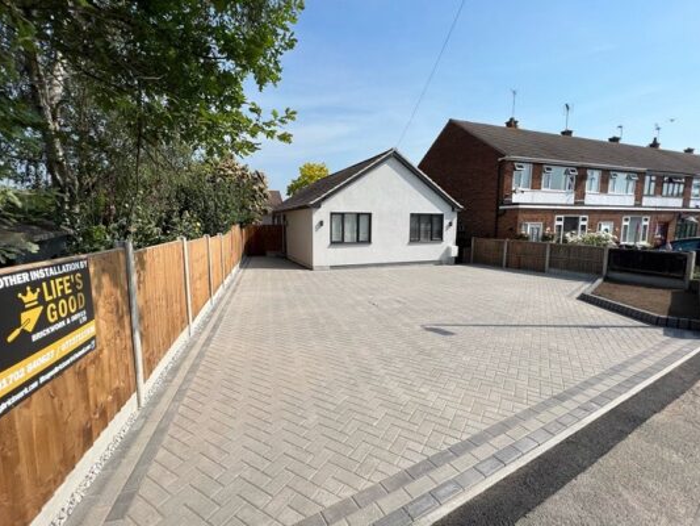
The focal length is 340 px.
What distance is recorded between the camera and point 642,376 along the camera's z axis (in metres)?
5.23

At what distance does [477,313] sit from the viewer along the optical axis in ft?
28.5

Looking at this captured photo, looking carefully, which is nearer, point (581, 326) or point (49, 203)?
point (49, 203)

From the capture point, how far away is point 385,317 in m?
8.24

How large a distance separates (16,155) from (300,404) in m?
4.00

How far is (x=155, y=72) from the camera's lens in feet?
12.0

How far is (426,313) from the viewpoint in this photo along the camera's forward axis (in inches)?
341

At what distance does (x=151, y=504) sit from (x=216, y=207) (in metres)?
11.2

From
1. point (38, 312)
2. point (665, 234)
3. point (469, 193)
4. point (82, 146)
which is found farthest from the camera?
point (665, 234)

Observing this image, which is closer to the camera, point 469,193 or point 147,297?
point 147,297

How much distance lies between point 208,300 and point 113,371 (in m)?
5.38

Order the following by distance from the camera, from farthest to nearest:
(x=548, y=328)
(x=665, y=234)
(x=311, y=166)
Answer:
(x=311, y=166) → (x=665, y=234) → (x=548, y=328)

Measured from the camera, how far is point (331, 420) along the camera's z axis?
3.89 m

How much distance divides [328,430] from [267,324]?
4244 mm

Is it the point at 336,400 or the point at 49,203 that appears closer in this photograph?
the point at 49,203

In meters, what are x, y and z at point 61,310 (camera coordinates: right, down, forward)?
(-2.21, 0.37, 2.57)

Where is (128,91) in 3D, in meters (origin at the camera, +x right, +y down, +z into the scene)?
(-2.48, -1.91, 3.78)

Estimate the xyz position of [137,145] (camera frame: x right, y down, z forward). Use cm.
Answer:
(-273, -151, 434)

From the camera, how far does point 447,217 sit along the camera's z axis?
19.1m

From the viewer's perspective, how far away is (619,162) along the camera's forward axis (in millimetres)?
24087

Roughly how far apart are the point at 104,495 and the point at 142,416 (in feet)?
4.08

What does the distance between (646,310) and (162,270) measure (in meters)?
10.7

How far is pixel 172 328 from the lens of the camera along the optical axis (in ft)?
18.2
